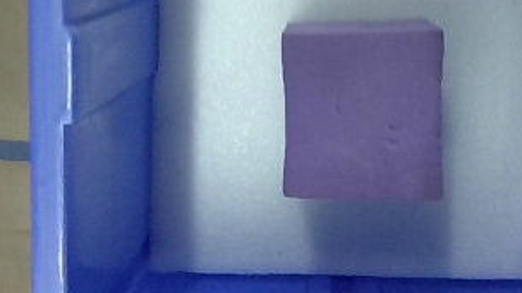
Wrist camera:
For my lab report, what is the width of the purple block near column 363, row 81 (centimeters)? around 5.5 centimeters
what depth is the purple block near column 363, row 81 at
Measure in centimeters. around 28.1 centimeters
